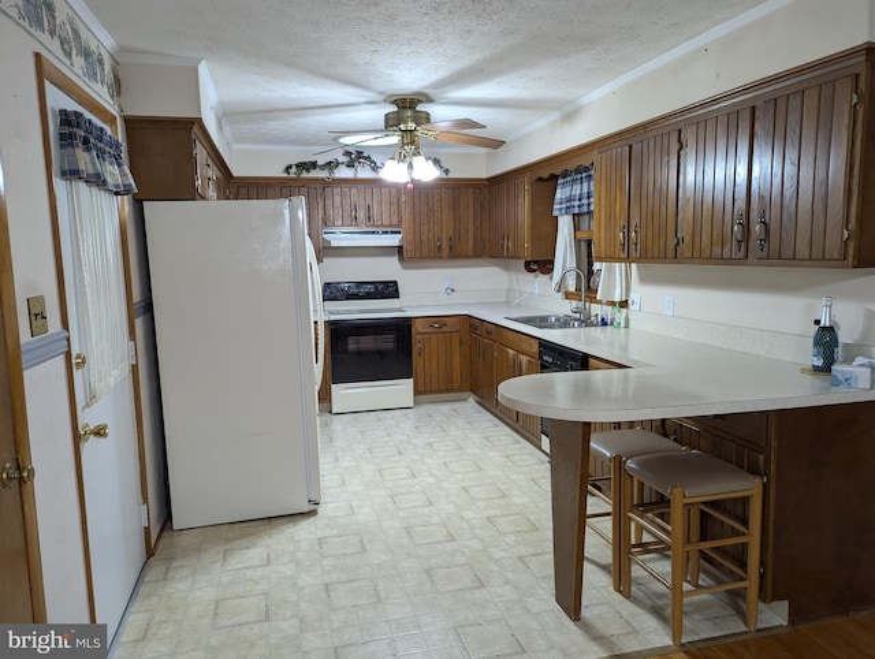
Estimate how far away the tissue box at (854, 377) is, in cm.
228.7
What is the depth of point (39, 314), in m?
1.78
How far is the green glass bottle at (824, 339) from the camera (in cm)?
248.8
